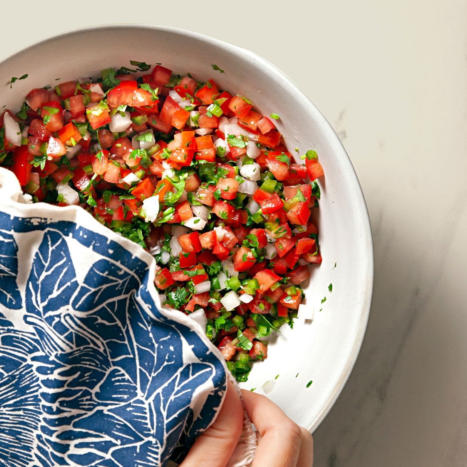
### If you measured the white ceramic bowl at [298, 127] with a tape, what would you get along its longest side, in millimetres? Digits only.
223

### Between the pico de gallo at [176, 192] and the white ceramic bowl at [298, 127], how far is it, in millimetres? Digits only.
77

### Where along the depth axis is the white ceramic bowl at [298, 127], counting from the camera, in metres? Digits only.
0.399

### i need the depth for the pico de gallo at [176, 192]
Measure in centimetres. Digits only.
42.7

